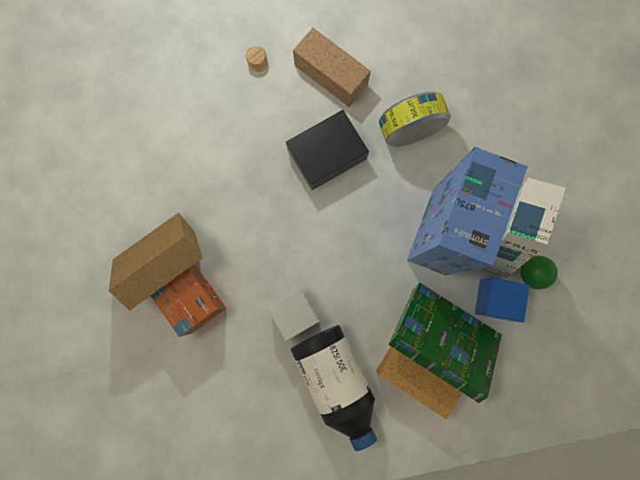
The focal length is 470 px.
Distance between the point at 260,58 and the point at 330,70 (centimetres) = 10.0
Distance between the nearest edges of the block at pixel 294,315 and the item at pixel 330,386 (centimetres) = 1.1
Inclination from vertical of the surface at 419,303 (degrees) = 52
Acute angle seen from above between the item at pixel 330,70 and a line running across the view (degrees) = 39
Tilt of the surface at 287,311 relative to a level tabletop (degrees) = 0
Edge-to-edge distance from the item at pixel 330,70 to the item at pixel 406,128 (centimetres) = 4.8
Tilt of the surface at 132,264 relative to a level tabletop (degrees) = 55
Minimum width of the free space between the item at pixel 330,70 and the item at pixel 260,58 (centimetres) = 3.7
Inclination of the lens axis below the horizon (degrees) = 83
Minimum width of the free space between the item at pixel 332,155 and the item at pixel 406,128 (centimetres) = 2.4
